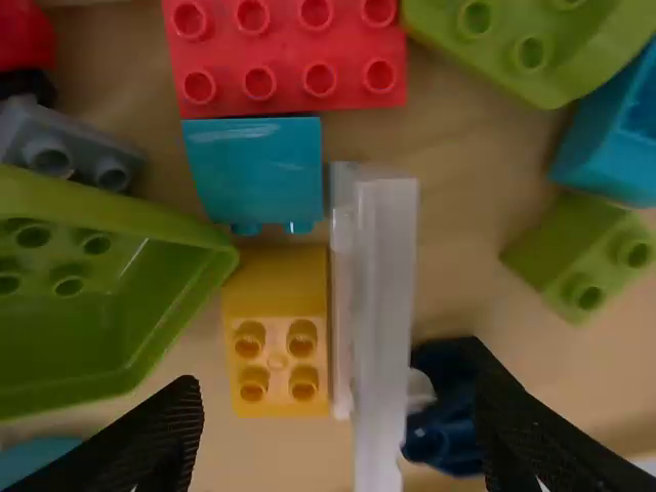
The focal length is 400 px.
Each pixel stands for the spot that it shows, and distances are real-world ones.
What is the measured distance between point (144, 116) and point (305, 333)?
0.267 feet

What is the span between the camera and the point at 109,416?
0.510 feet

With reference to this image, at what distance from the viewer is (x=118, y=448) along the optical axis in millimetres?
61

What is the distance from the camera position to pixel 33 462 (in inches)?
5.61

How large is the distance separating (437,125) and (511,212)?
0.039 meters

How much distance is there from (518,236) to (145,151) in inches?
4.87

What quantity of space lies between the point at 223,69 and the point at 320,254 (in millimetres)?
59

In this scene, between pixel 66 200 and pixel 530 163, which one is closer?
pixel 66 200

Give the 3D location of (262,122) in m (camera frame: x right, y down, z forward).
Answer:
(-0.017, -0.030, 0.094)

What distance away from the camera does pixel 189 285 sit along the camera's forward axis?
4.31 inches

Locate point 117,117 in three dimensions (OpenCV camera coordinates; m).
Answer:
(-0.066, -0.040, 0.119)

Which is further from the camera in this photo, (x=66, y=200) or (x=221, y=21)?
(x=221, y=21)

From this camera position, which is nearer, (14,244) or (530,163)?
(14,244)

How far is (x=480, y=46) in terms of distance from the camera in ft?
0.326

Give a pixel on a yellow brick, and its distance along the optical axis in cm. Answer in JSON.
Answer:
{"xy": [277, 333], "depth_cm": 12.0}

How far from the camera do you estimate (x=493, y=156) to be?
0.418 feet

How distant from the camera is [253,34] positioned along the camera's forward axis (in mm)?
102

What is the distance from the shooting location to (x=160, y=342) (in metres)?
0.115
